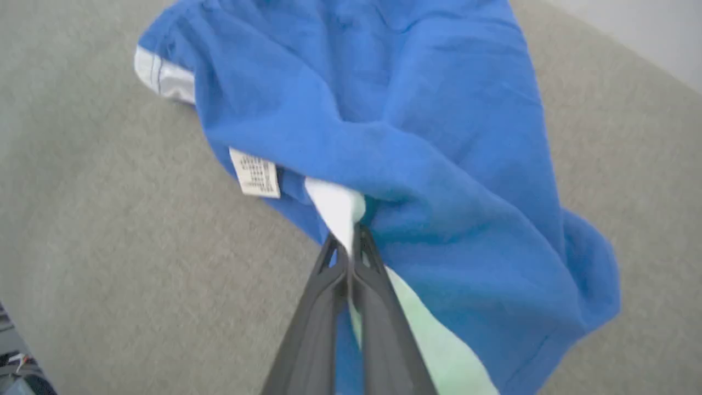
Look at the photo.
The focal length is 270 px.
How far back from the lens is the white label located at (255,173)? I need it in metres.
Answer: 0.130 m
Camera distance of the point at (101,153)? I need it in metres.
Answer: 0.172 m
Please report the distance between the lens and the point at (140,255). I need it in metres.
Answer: 0.155 m
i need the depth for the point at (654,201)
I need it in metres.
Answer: 0.159 m
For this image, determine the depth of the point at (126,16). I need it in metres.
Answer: 0.201 m
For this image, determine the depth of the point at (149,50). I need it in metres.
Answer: 0.138 m
